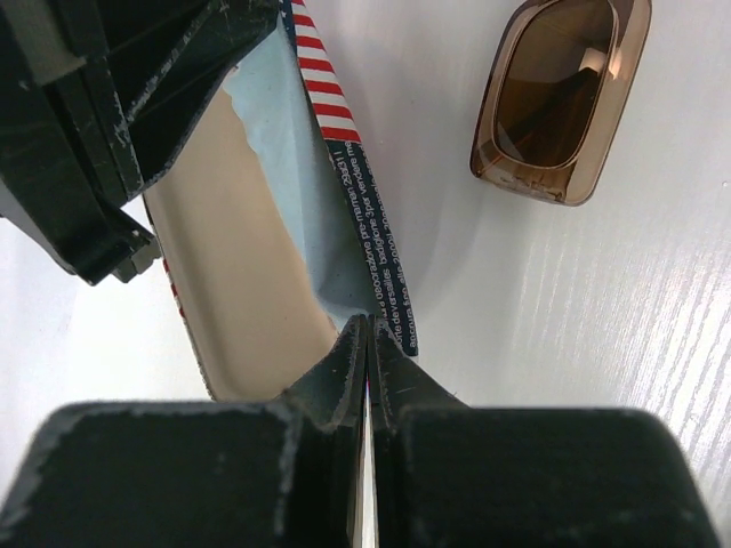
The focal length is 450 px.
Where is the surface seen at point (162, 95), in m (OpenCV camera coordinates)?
(-0.054, -0.046, 0.120)

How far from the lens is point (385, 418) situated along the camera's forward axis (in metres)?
0.07

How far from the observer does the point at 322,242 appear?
15.7 cm

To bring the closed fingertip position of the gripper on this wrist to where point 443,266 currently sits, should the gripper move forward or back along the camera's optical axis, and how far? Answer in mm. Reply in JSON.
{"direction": "forward", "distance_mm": 34}

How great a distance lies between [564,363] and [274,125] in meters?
0.14

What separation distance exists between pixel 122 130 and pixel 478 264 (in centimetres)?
13.1

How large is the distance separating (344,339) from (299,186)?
0.06 meters

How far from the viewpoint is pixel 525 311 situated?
172 millimetres

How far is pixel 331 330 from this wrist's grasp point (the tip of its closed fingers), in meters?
0.03

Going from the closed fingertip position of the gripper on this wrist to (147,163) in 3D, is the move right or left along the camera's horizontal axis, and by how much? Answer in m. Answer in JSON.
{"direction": "left", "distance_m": 0.054}

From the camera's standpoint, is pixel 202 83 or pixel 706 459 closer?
pixel 202 83

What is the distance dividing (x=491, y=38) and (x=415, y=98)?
0.116ft

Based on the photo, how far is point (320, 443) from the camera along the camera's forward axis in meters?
0.04

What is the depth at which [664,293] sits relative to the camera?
152 mm

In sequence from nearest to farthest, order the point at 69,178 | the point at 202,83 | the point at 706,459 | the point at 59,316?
the point at 69,178, the point at 202,83, the point at 706,459, the point at 59,316

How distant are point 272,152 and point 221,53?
38mm

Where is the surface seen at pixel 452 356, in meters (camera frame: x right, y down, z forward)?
(0.037, 0.037, 0.186)

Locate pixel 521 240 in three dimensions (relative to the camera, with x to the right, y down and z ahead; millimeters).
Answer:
(60, -11, 170)

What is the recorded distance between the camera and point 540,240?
0.547ft

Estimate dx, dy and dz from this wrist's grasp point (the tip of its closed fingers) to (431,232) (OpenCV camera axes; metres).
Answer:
(0.029, -0.032, 0.035)

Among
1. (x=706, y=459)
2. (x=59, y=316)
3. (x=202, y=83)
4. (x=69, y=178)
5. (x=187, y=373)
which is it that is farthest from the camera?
(x=59, y=316)

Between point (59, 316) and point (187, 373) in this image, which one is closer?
point (187, 373)

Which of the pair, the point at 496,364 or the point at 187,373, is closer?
the point at 496,364

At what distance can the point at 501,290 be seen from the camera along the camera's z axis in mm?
175

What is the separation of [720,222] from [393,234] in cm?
11.4

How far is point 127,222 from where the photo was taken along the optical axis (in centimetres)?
9.5

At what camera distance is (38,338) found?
31.9 cm
